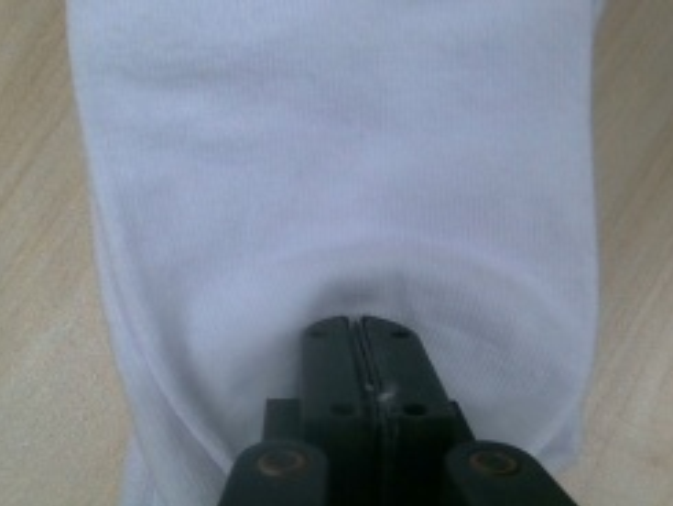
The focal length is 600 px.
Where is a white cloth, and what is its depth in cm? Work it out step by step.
Location: (339, 144)
Endpoints: (100, 272), (594, 272)
Apparent size = 594 - 100 = 494 px
Real size ≈ 9.5 cm
Distance from the camera = focal length × real size / apparent size = 600 × 9.5 / 494 = 11.5 cm
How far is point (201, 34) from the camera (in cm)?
10.7
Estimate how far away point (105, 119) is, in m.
0.106
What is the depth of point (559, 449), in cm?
12.0
